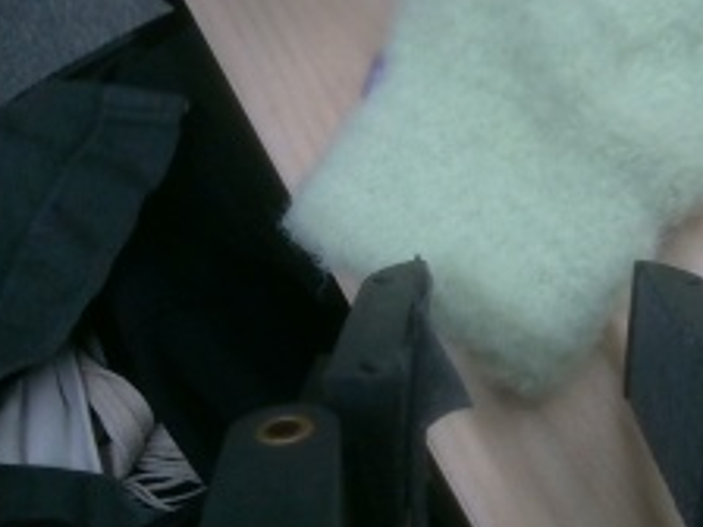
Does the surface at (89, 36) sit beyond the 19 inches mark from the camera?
yes

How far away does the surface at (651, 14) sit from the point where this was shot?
Maybe 11.8 centimetres.

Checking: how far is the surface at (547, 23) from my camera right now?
Roughly 12.4 centimetres.

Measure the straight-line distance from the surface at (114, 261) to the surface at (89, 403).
That's roughly 4.8 centimetres.

